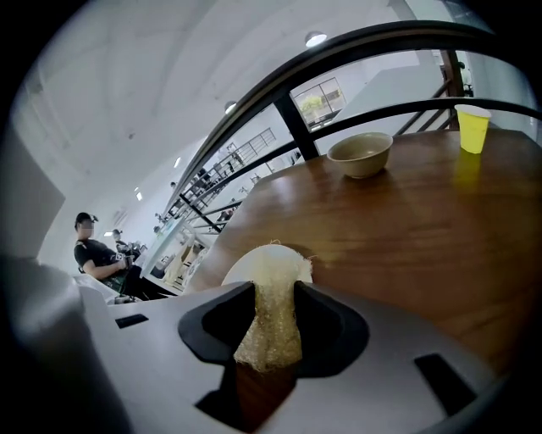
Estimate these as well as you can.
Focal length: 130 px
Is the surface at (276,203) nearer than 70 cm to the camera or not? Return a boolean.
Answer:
true
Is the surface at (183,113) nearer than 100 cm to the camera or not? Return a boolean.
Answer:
false
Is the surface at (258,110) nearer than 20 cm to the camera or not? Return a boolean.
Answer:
false
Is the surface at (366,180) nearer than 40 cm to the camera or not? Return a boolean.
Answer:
true
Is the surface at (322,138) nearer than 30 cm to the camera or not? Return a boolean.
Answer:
false
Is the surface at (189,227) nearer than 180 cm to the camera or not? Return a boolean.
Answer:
true
